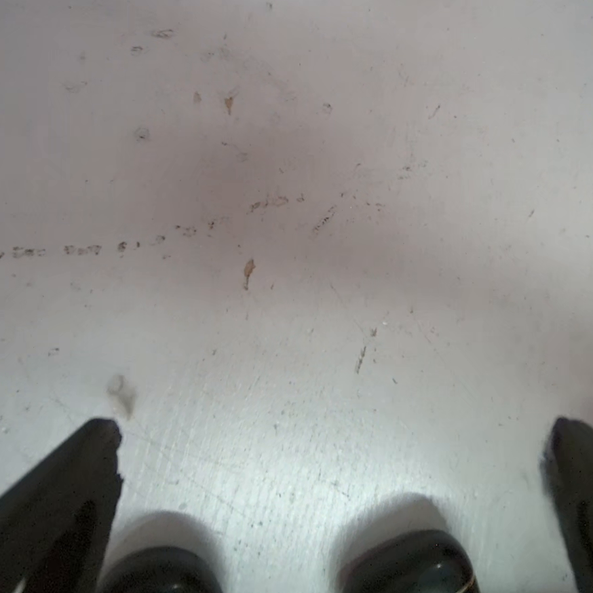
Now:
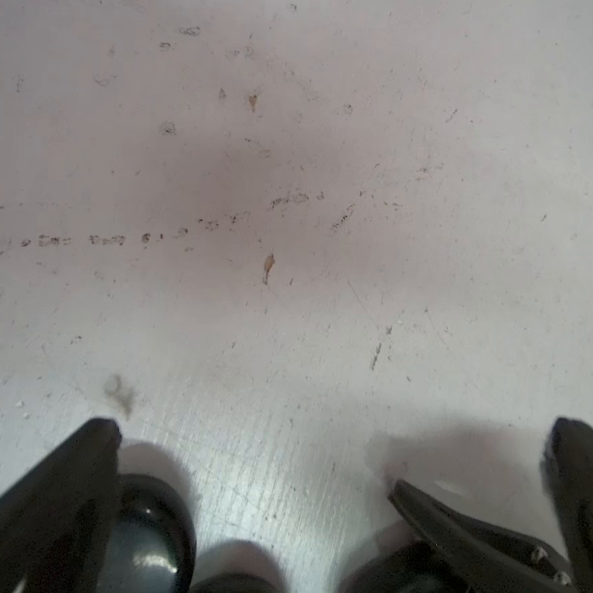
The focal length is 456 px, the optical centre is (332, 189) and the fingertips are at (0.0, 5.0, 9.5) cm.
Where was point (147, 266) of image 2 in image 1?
[124, 275]
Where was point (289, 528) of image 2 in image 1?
[275, 534]
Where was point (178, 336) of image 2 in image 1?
[157, 344]
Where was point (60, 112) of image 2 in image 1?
[30, 122]
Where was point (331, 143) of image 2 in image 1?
[310, 144]
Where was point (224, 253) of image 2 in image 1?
[203, 259]
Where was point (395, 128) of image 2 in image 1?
[377, 126]
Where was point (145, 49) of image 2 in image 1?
[116, 53]
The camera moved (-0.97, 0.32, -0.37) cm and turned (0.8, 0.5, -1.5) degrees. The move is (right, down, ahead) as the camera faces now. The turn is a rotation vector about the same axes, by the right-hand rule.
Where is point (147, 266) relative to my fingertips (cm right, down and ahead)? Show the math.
Match in image 1: (124, 275)
Lens distortion: small
Without the rotation = (124, 275) rotated by (-0.8, -0.5, 1.5) degrees = (116, 276)
Shift in x = 116 - 147 = -31 px
Pixels from centre = 116 - 332 = -216 px
Depth = (focal length * move right - pixels from centre * move ahead) / shift = (456 * (-0.97) - (-216) * (-0.37)) / (-31) = (-442.32 - 79.92) / (-31) = -522.24 / (-31) = 16.8 cm
Right of the camera: about -6.8 cm
Down from the camera: about 2.6 cm
From the fingertips = (right, down, depth) - fingertips = (-6.8, 2.6, 16.8) - (0.0, 5.0, 9.5) = (-6.8, -2.4, 7.3) cm
Is that point where the fingertips would close? no
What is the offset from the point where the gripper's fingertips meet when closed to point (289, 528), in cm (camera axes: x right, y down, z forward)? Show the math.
Match in image 1: (275, 534)
Lens distortion: small
Without the rotation = (275, 534) rotated by (-0.8, -0.5, 1.5) degrees = (261, 543)
Shift in x = 261 - 289 = -28 px
Pixels from centre = 261 - 332 = -71 px
Depth = (focal length * move right - pixels from centre * move ahead) / shift = (456 * (-0.97) - (-71) * (-0.37)) / (-28) = (-442.32 - 26.27) / (-28) = -468.59 / (-28) = 16.7 cm
Right of the camera: about -1.6 cm
Down from the camera: about 11.6 cm
From the fingertips = (right, down, depth) - fingertips = (-1.6, 11.6, 16.7) - (0.0, 5.0, 9.5) = (-1.6, 6.6, 7.2) cm
Is that point where the fingertips would close? no
